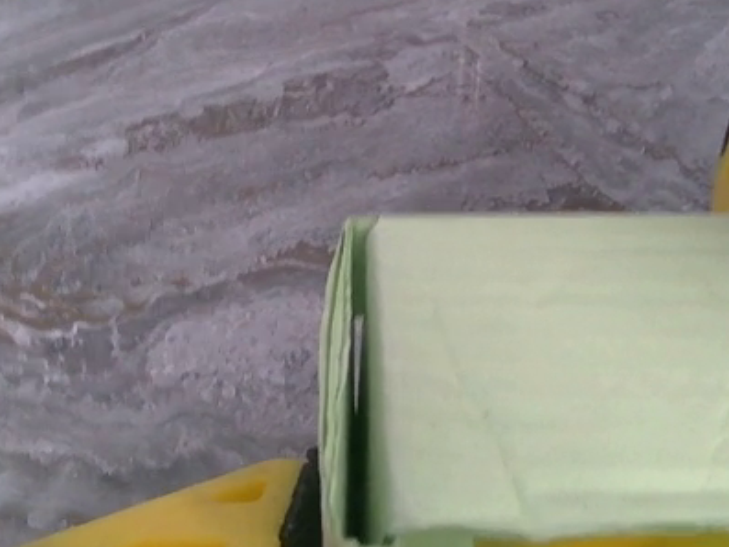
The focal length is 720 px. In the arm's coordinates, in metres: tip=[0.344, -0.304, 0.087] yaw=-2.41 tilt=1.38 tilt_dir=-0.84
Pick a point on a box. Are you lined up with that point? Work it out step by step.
Box: pixel (630, 375)
Where the gripper would land if lowered straight down: (391, 497)
Gap right in the picture ≈ 0.022 m
Gap up in the picture ≈ -0.007 m (measured in the arm's xy plane; from this camera angle, the point appears above the landing spot)
Picture right, in the arm's axes = (cos(yaw), sin(yaw)) = (cos(-2.41), sin(-2.41)) = (-0.744, -0.668)
Picture up, in the arm's axes = (-sin(yaw), cos(yaw)) = (0.668, -0.744)
Move = gap right * picture right + gap up * picture up = 0.022 * (-0.744, -0.668) + (-0.007) * (0.668, -0.744) = (-0.021, -0.009) m
Target = tip + move = (0.344, -0.304) + (-0.021, -0.009) = (0.323, -0.313) m
Length of the move = sqrt((-0.021)^2 + (-0.009)^2) = 0.023 m
Lined up (within 0.02 m)? 0.023 >= 0.02, so no
